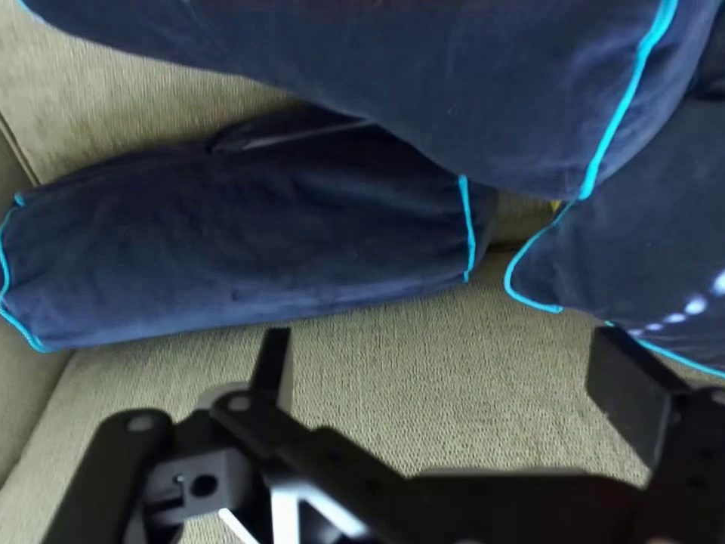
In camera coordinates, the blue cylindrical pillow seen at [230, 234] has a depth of 44.4cm.
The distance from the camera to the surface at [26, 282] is 44.6cm.
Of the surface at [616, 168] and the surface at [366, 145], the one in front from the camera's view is the surface at [616, 168].
